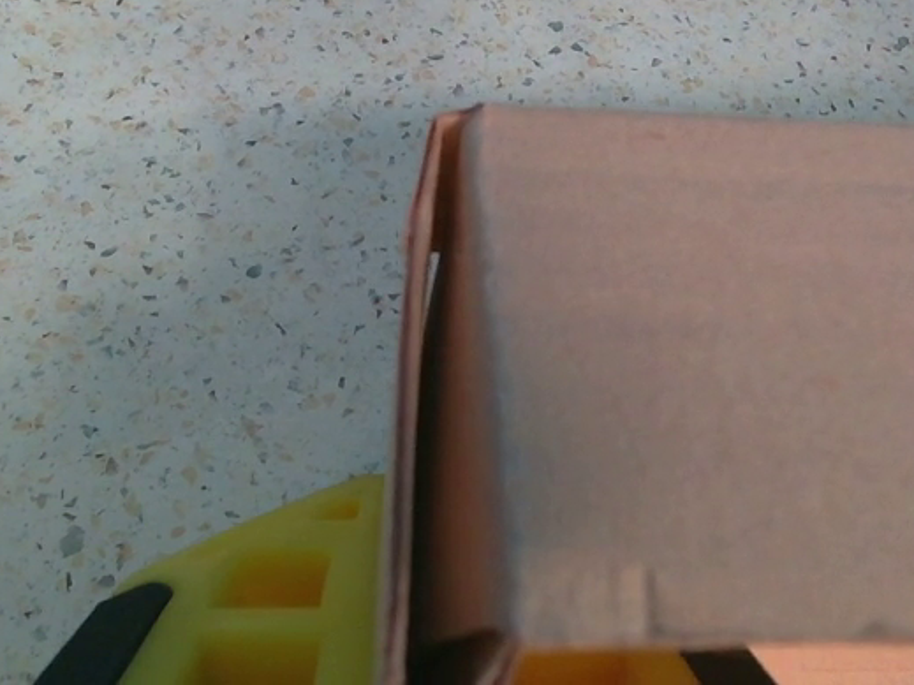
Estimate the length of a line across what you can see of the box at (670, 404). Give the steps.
True size ≈ 3.7 cm
Edges: (670, 117), (670, 647)
Size in the image = 647 - 117 = 530 px
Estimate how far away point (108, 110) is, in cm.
16.5
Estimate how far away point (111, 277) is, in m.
0.148
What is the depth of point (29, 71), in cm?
16.7
